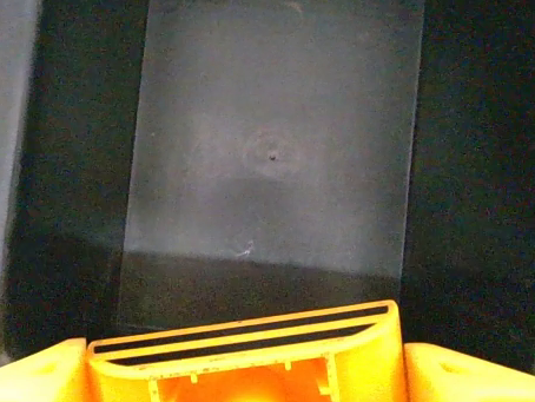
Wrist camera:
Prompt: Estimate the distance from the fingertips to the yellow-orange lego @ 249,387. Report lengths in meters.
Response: 0.012

